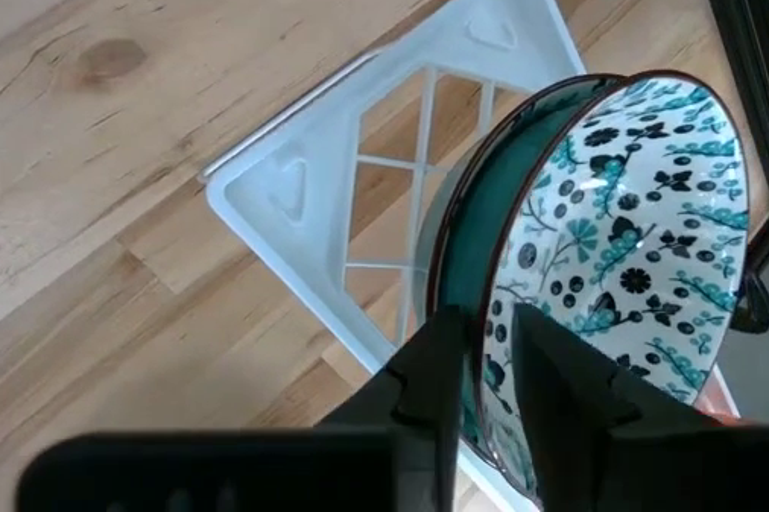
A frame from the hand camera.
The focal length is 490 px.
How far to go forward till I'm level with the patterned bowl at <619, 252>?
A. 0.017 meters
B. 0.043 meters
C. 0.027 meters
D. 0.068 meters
D

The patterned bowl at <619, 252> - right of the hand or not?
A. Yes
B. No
A

